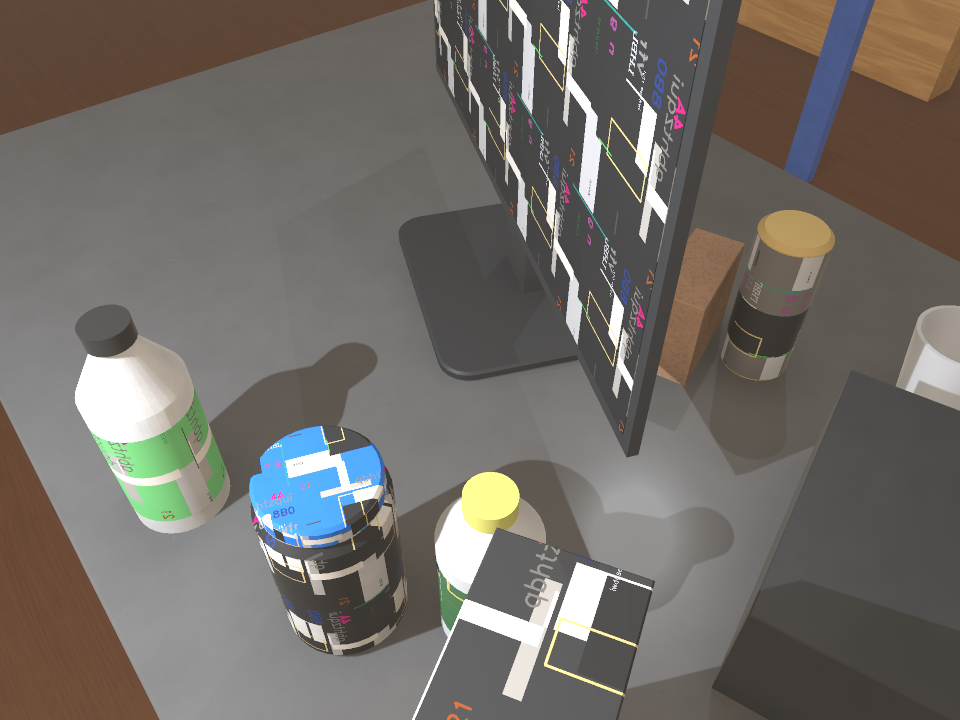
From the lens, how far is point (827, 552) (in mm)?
432

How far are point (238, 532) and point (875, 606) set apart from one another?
1.293 feet

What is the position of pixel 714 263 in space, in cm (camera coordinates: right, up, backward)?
(18.1, 7.5, -62.0)

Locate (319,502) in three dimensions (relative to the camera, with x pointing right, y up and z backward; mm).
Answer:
(-81, -72, -404)

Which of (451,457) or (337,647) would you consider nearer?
(337,647)

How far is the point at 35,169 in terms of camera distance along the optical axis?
0.864 metres

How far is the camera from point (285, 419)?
0.620m

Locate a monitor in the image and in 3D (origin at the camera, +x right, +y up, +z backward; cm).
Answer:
(571,186), at (5.7, 10.8, -49.8)

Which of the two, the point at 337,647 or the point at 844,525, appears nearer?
the point at 844,525

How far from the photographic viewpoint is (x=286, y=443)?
16.96 inches

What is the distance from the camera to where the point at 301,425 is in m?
0.616

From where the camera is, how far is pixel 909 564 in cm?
42.7

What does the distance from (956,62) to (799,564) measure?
238.5 cm

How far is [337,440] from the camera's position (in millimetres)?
432

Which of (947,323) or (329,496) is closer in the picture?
(329,496)

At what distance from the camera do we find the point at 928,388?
0.579 metres

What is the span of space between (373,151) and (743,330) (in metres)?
0.468

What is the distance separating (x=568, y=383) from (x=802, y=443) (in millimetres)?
182

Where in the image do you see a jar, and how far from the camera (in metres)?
(331, 537), 0.397 metres
